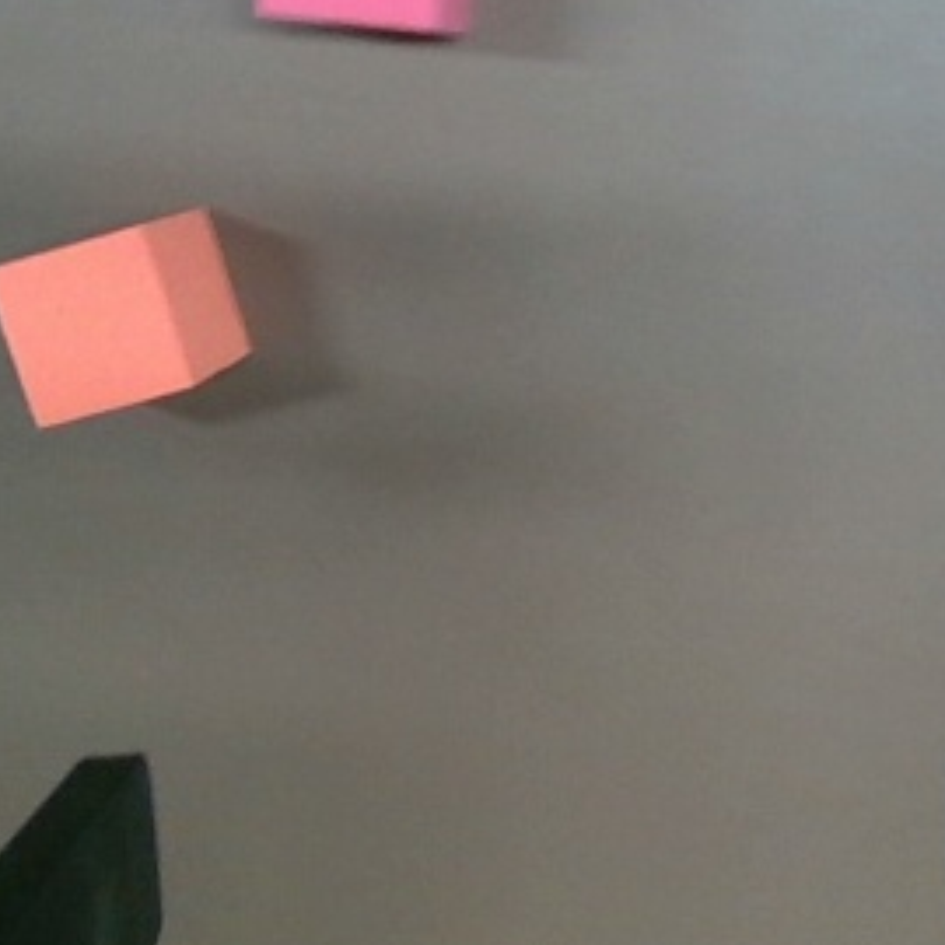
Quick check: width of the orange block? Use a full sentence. Measured across, the orange block comes to 0.079 meters.
